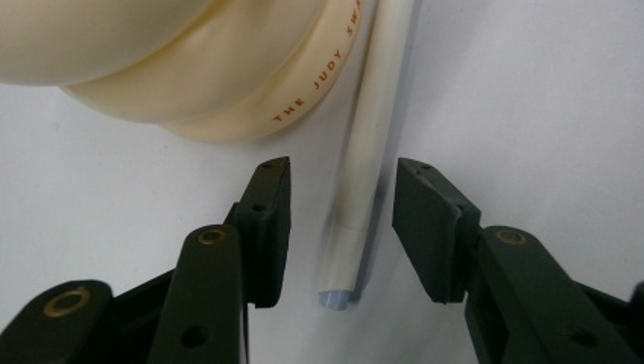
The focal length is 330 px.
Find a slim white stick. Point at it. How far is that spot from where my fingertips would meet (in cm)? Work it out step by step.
Where the fingertips would meet: pixel (351, 187), depth ~ 11.2 cm
Slim white stick: pixel (377, 100), depth ~ 11.7 cm
Forward = object depth - fingertip depth = 11.7 - 11.2 = 0.5 cm
Right of the fingertips ~ 1.0 cm
Down from the fingertips ~ -3.1 cm
Distance = sqrt(forward**2 + right**2 + down**2) = sqrt(0.5**2 + 1.0**2 + (-3.1)**2) = 3.3 cm
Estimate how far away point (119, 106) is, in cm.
8.5
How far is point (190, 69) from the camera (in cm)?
7.4
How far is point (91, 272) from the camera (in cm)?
15.7
